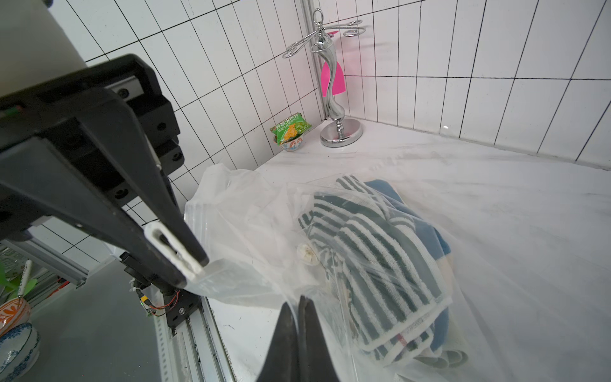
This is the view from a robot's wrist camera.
What depth does the camera see the white clip at 172,247 at, in cm? Reply in plain English.
Answer:
Seen from the camera, the white clip at 172,247 lies at a depth of 10.0 centimetres.
Point 120,14 and point 86,208: which one is nearer to the camera? Reply in plain English.
Answer:
Between point 120,14 and point 86,208, the one closer to the camera is point 86,208.
distance from camera to point 134,122, in cm? Reply in plain English.
Answer:
Point 134,122 sits 10.3 centimetres from the camera.
Is point 341,128 or is point 77,116 the farther one from the camera? Reply in plain English.
Answer:
Of the two, point 341,128 and point 77,116, the farther is point 341,128.
Give me the depth of point 309,312. Answer in cm. Reply in plain English.
Answer:
From the lens, point 309,312 is about 8.3 centimetres away.
depth of point 66,248
Answer in cm. Reply in plain English.
Answer:
The scene depth at point 66,248 is 57.8 centimetres.
